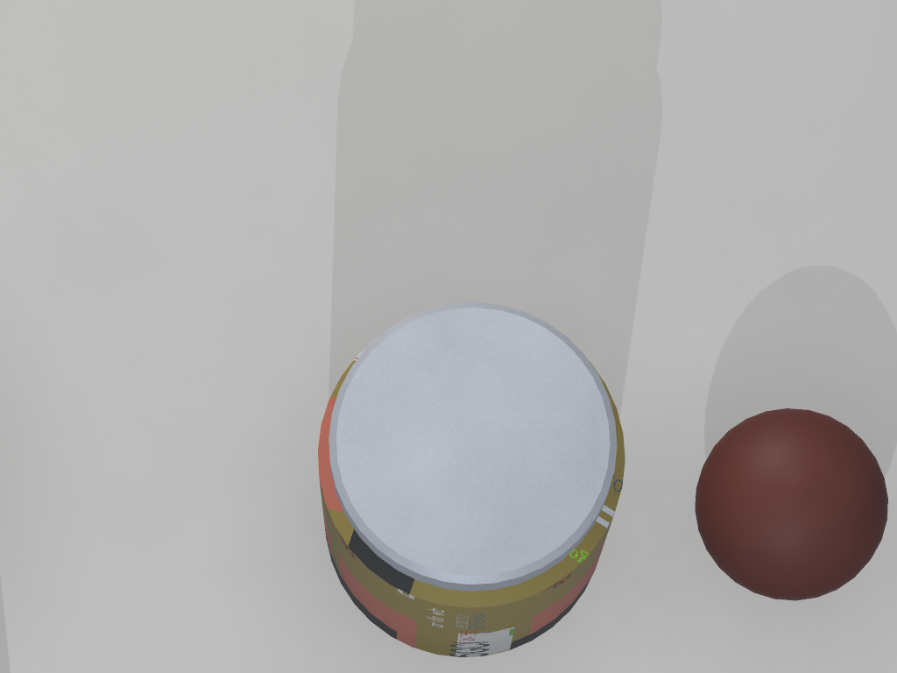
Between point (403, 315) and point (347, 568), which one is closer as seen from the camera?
point (347, 568)

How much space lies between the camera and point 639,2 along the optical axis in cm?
106.3

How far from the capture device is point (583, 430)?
35.72 inches

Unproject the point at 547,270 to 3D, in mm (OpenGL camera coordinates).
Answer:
(30, 20, -1041)

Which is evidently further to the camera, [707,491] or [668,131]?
[668,131]

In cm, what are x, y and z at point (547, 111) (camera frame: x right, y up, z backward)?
(3.1, 7.0, -105.4)

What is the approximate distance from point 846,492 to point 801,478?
1.4 centimetres

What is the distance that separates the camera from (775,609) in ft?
3.34

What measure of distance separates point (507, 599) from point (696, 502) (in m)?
0.10

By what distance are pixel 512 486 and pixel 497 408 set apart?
22 mm

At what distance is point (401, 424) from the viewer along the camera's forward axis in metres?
0.91

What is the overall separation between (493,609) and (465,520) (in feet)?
0.11

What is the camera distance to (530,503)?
2.961ft

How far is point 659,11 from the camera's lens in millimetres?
1062

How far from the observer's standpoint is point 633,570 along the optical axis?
1.02 metres

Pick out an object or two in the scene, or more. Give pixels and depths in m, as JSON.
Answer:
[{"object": "ball", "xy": [791, 504], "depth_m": 0.968}]

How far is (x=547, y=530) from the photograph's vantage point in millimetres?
901

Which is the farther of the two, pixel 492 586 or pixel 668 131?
pixel 668 131
